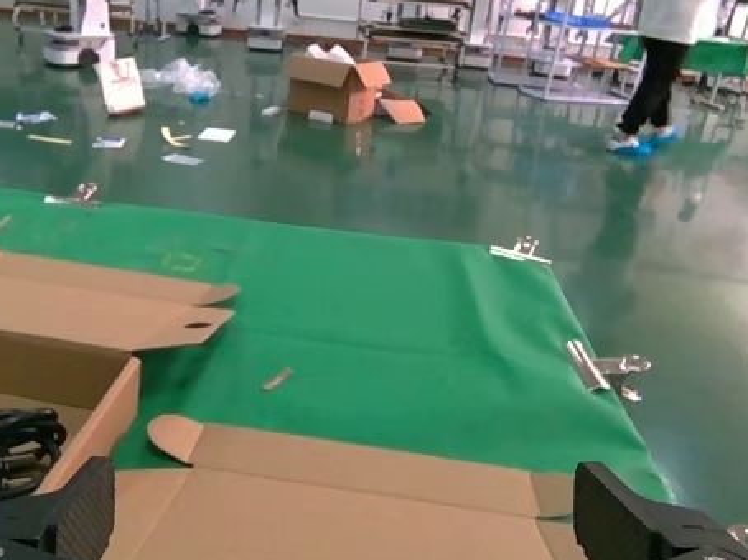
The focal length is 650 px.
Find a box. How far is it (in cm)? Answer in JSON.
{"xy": [323, 84], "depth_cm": 445.2}
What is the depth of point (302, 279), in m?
0.728
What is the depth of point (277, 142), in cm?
401.2
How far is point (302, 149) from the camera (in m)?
3.909
